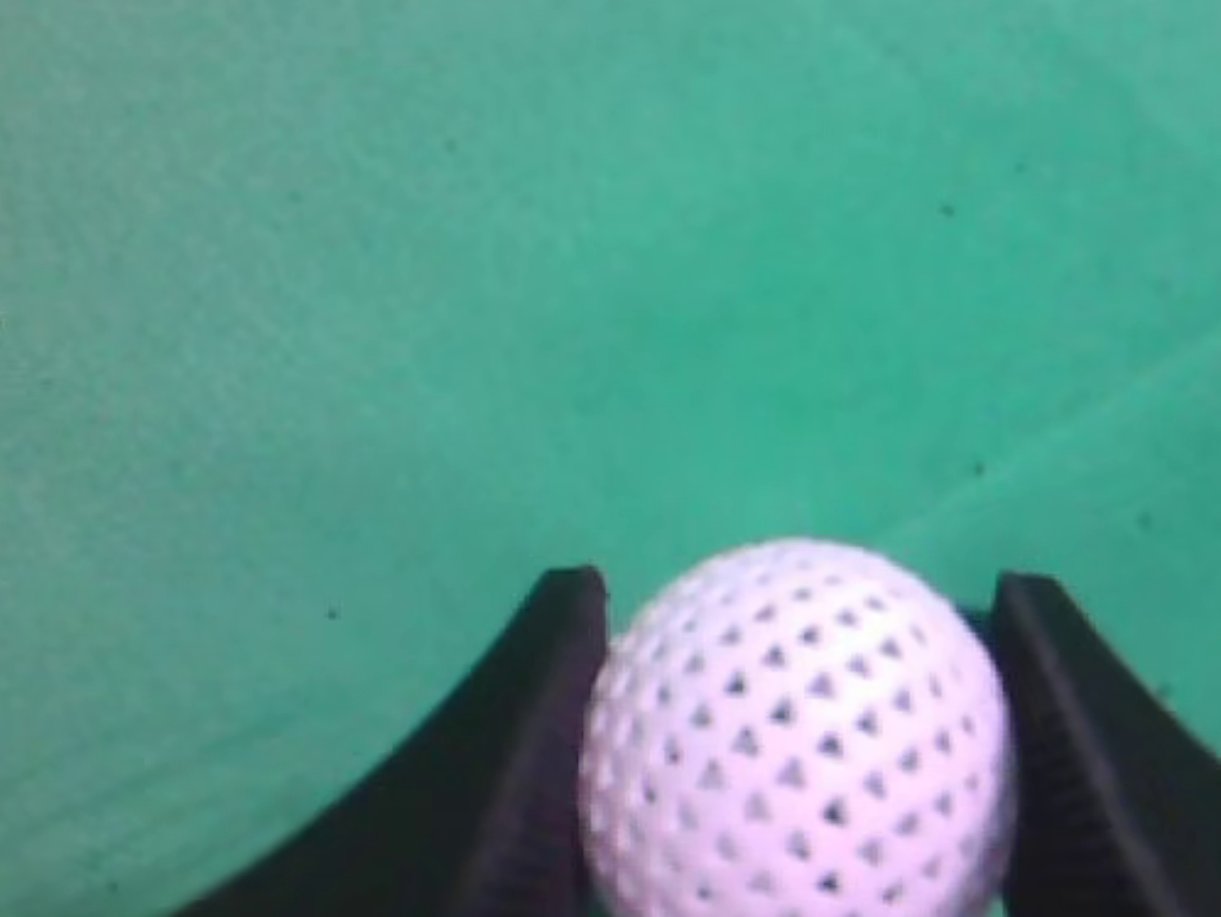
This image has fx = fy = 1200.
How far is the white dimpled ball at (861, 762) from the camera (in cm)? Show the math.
True span: about 3.5 cm
Opposite edges: (582, 762), (1013, 762)
Span in the image = 1013 - 582 = 431 px
Depth = focal length * true span / span in the image = 1200 * 3.5 / 431 = 9.7 cm
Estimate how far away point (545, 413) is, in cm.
12.5
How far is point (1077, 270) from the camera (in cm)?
12.8
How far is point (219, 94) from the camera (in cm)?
12.0
